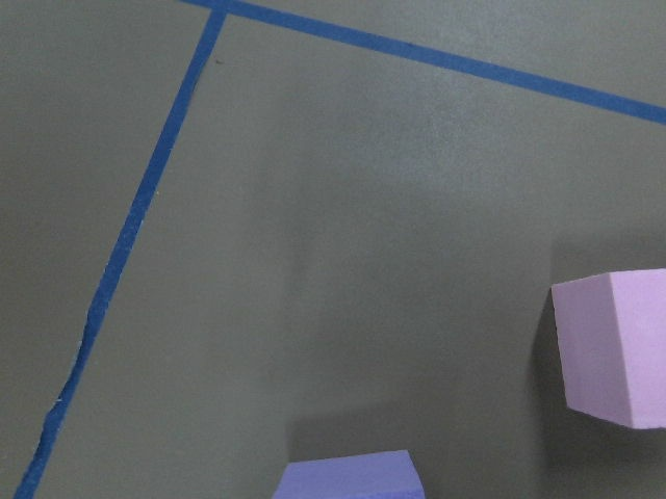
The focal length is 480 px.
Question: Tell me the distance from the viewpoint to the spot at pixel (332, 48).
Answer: I'd say 0.285 meters.

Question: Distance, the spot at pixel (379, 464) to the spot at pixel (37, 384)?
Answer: Straight line: 0.184 meters.

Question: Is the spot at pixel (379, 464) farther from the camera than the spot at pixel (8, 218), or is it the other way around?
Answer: The more distant is the spot at pixel (8, 218).

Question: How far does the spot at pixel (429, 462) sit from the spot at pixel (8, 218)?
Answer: Around 0.267 meters, point to point.

